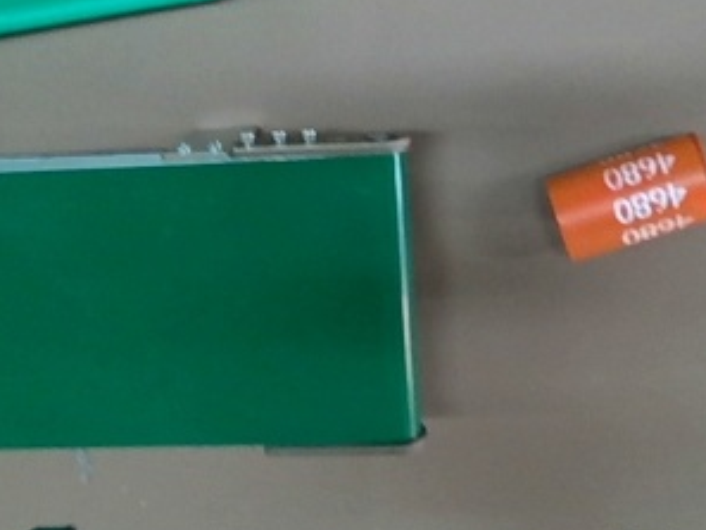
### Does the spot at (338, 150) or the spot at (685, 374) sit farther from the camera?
The spot at (685, 374)

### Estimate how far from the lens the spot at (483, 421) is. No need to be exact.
53 cm

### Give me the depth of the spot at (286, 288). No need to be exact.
45 cm

